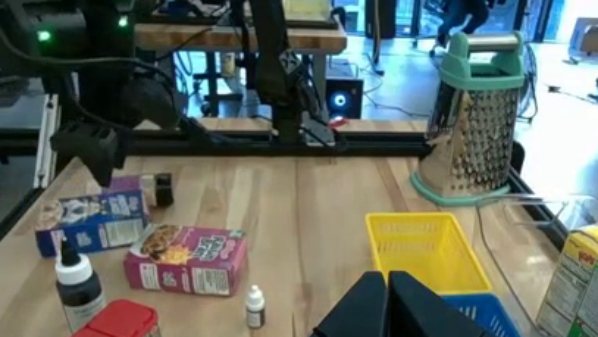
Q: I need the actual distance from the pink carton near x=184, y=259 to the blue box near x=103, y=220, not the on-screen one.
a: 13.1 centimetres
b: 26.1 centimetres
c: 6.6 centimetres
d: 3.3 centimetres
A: a: 13.1 centimetres
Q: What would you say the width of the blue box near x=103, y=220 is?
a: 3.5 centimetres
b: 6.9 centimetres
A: b: 6.9 centimetres
